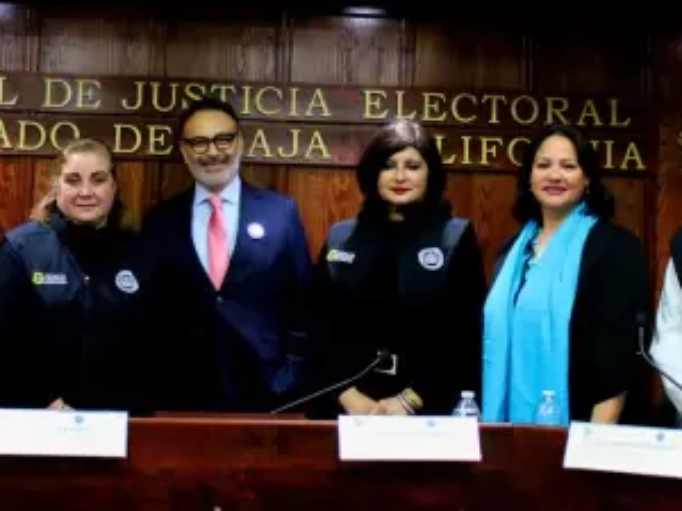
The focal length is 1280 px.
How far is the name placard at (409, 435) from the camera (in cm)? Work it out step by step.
Opposite edges: (338, 438), (479, 438)
Physical span ≈ 29.1 cm
Span in pixels = 479 - 338 = 141 px
Depth = focal length * physical span / span in pixels = 1280 * 29.1 / 141 = 264.2 cm
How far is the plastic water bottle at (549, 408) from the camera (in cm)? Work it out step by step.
Opposite edges: (547, 390), (547, 425)
Physical span ≈ 9.8 cm
Span in pixels = 425 - 390 = 35 px
Depth = focal length * physical span / span in pixels = 1280 * 9.8 / 35 = 358.4 cm
